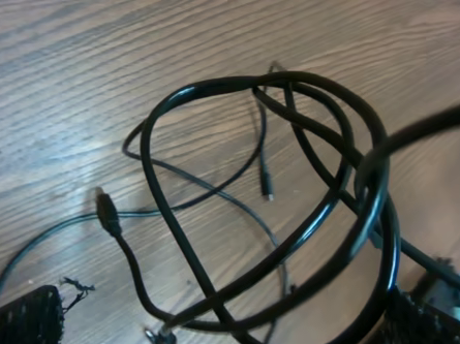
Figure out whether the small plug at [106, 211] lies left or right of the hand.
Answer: left
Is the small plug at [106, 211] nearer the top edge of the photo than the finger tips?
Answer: yes
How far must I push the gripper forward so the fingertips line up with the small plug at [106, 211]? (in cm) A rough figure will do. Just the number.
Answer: 18
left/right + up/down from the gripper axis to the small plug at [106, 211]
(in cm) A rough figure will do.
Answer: left by 11; down by 8
